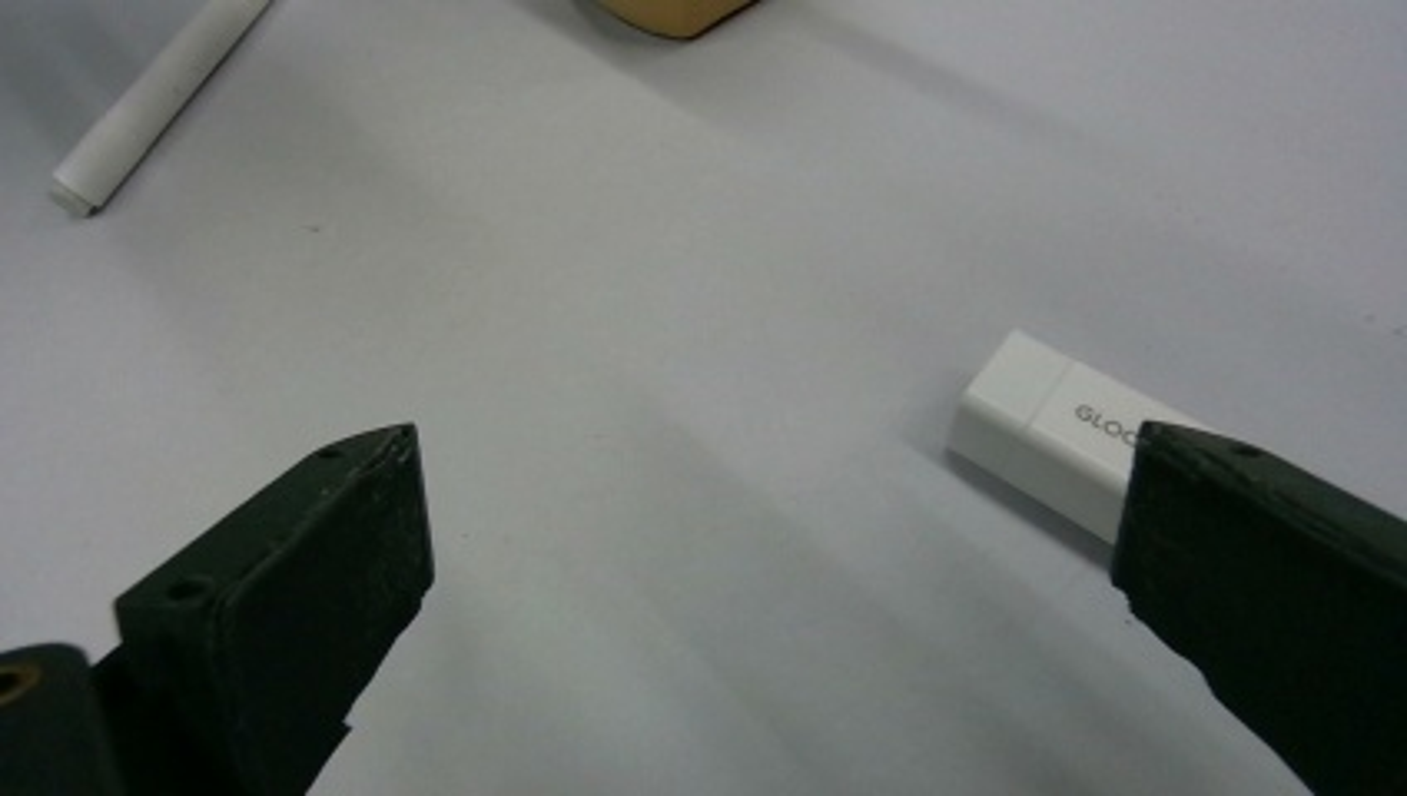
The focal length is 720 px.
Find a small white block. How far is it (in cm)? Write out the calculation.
Location: (1046, 429)
Endpoints: (1032, 500), (1104, 373)
Span in pixels = sqrt((1104 - 1032)^2 + (500 - 373)^2) = 146 px
Physical span: about 2.5 cm
Distance from the camera = focal length * physical span / span in pixels = 720 * 2.5 / 146 = 12.3 cm
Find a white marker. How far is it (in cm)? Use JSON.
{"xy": [157, 101], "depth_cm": 21.8}
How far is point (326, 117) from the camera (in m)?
0.216
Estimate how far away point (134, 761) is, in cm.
5.5
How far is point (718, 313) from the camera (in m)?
0.162
